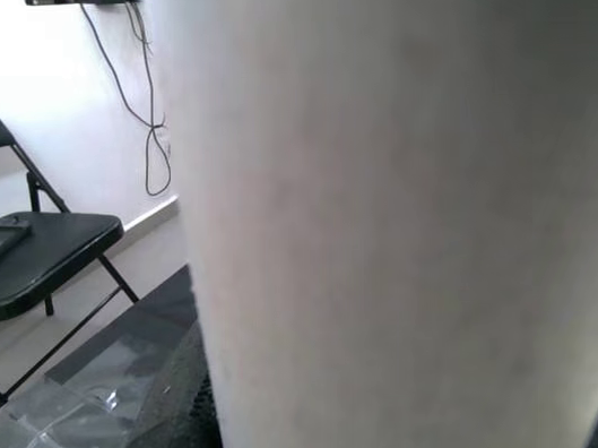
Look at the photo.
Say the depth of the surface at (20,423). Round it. 23 cm
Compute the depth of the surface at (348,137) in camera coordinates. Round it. 5 cm
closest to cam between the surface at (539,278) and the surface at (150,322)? the surface at (539,278)
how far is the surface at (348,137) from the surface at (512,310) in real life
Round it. 3 cm
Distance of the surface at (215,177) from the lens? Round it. 6 cm
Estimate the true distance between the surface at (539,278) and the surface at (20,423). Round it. 26 cm
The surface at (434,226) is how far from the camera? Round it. 5 cm
